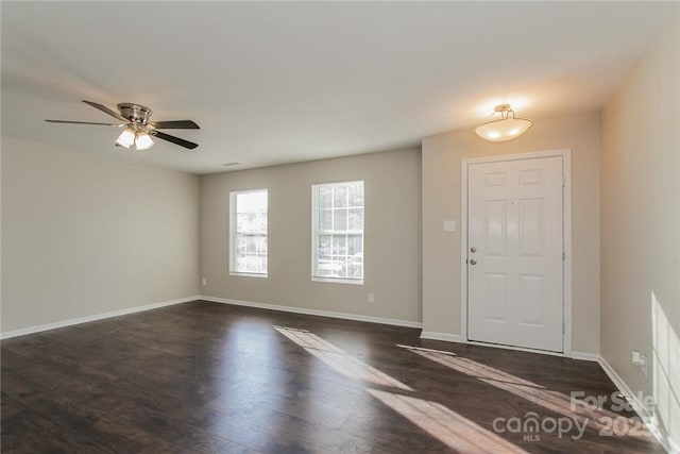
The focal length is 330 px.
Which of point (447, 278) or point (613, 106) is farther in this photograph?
point (447, 278)

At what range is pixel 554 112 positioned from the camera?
3271 mm

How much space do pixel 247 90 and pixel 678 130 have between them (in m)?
2.90

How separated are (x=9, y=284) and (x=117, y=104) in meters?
2.96

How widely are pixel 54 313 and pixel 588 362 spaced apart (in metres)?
6.43

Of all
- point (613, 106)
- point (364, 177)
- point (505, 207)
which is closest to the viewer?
point (613, 106)

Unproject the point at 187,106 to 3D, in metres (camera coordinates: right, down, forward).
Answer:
(-1.43, -1.13, 3.09)

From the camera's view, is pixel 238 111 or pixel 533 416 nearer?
pixel 533 416

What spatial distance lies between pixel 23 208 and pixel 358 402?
479 cm

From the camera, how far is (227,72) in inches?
97.3

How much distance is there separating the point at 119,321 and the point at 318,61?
4.70 meters

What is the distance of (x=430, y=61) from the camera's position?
231 centimetres

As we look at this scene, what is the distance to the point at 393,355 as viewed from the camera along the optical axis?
3410 millimetres

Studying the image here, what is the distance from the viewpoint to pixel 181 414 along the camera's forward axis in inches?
90.8

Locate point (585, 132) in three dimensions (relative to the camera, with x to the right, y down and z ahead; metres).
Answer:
(2.49, -0.96, 3.32)

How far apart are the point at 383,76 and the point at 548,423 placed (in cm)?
270

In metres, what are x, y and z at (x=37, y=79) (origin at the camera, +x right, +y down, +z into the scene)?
(-2.32, -1.13, 2.52)

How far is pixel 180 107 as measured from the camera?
3.10 meters

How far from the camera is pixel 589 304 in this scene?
3295 millimetres

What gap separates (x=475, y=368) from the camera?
3072 millimetres

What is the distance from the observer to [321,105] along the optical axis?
3098 mm

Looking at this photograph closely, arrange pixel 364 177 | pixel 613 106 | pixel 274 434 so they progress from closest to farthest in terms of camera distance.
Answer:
1. pixel 274 434
2. pixel 613 106
3. pixel 364 177

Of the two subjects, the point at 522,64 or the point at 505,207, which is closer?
the point at 522,64
